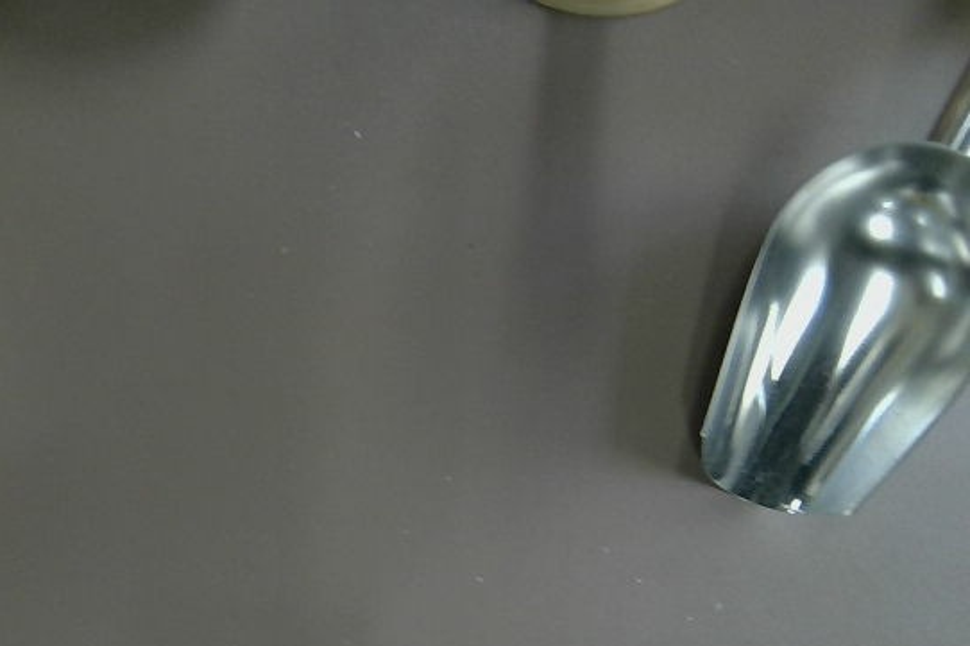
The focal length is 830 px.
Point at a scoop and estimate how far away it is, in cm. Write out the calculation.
Location: (849, 349)
Edges: (802, 510), (915, 144)
Size in pixels = √((915 - 802)² + (510 - 144)²) = 383 px
True size ≈ 14.5 cm
Distance from the camera = focal length · true size / size in pixels = 830 · 14.5 / 383 = 31.4 cm
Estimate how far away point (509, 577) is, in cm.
34.7
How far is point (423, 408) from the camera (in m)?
0.34
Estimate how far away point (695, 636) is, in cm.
34.9
